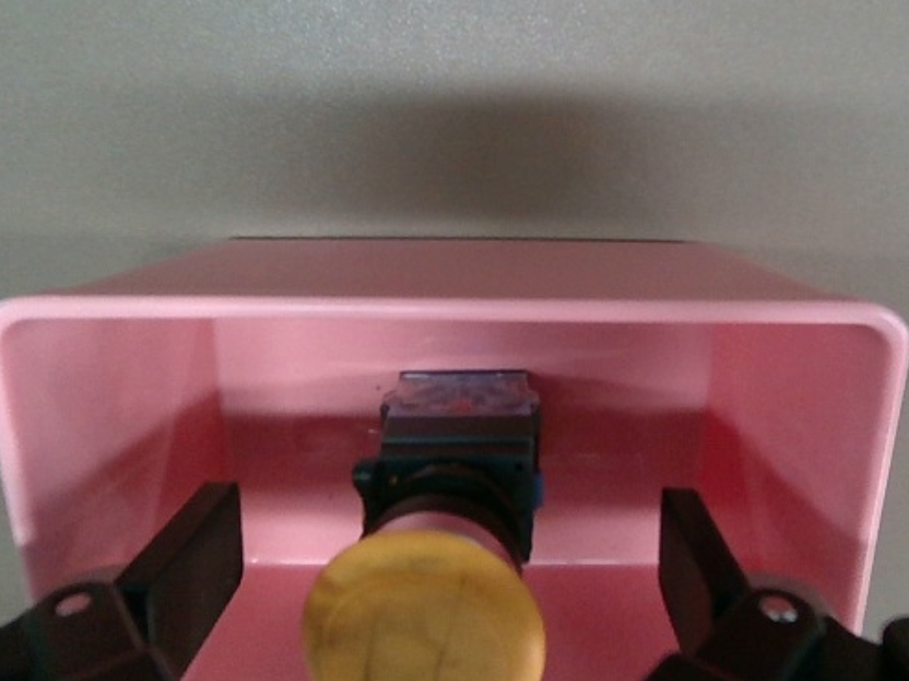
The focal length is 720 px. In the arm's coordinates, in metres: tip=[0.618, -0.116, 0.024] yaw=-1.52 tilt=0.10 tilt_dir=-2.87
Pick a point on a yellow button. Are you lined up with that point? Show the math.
Yellow button: pixel (426, 620)
Where the gripper would land: (460, 452)
Gap right in the picture ≈ -0.002 m
Gap up in the picture ≈ 0.015 m, after correcting for the viewing angle (in raw pixels, the point is below the landing spot)
Picture right, in the arm's axes = (cos(yaw), sin(yaw)) = (cos(-1.52), sin(-1.52)) = (0.051, -0.999)
Picture up, in the arm's axes = (-sin(yaw), cos(yaw)) = (0.999, 0.051)
Move = gap right × picture right + gap up × picture up = -0.002 × (0.051, -0.999) + 0.015 × (0.999, 0.051) = (0.015, 0.003) m
New position = tip + move = (0.618, -0.116) + (0.015, 0.003) = (0.633, -0.113) m
Length of the move = √(0.015² + 0.003²) = 0.015 m
Lined up (within 0.02 m)? 0.015 < 0.02, so yes
